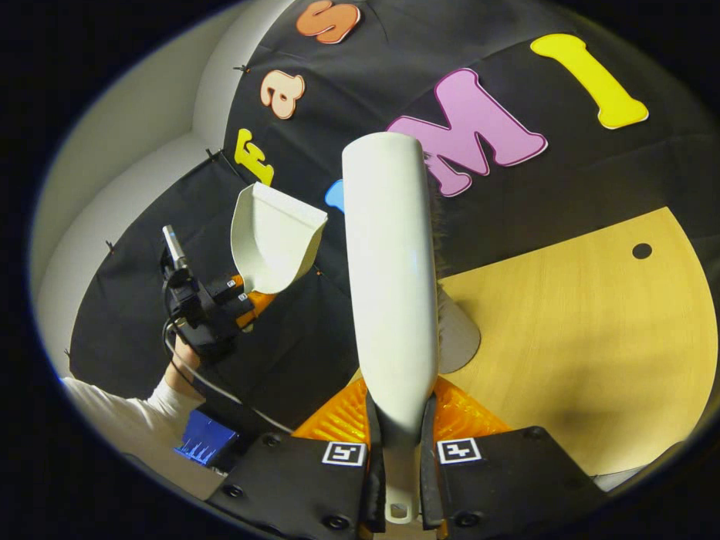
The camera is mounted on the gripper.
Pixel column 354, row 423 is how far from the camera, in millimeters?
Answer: 82
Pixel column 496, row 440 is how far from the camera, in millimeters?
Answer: 54
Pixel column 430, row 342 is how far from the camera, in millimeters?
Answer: 91
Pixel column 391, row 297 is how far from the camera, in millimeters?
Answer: 89
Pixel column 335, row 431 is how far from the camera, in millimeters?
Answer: 77
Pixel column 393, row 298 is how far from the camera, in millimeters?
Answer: 89
